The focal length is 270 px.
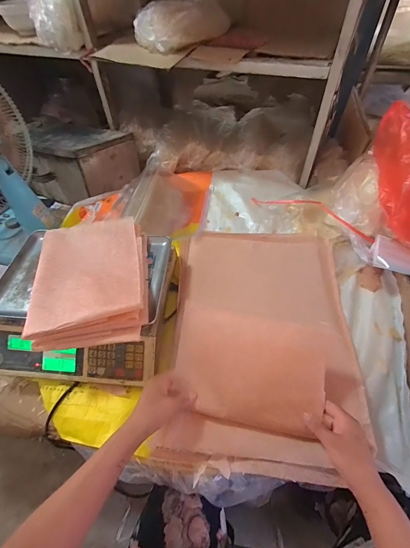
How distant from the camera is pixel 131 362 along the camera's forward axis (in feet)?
1.674

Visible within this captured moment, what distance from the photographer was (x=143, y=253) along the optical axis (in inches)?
23.12

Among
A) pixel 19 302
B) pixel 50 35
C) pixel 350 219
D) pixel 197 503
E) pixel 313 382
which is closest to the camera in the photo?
pixel 313 382

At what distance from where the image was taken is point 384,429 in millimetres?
491

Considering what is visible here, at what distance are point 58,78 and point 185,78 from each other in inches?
22.62

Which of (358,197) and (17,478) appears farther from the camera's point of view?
(17,478)

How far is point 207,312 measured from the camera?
473mm

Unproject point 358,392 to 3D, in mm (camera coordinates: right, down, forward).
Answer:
(272, 210, 473)

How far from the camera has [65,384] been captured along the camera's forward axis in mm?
534

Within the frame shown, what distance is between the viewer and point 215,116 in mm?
1126

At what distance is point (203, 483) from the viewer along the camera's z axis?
0.443m

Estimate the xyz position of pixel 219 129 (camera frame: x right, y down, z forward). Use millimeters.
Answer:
(60, -574, 1053)

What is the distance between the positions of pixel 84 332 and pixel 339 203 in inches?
27.75

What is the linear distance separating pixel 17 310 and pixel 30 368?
116 millimetres

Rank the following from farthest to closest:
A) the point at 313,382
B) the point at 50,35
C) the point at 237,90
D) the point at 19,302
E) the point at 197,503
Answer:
the point at 237,90 → the point at 50,35 → the point at 19,302 → the point at 197,503 → the point at 313,382

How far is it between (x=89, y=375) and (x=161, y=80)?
130.0cm

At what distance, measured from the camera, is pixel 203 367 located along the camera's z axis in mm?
464

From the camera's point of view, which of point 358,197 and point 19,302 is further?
point 358,197

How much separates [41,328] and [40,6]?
0.909 m

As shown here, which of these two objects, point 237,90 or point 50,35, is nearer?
point 50,35

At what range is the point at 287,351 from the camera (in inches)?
17.14

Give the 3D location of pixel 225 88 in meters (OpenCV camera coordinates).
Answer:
(0.131, -1.189, 1.698)

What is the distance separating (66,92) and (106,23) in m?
0.510
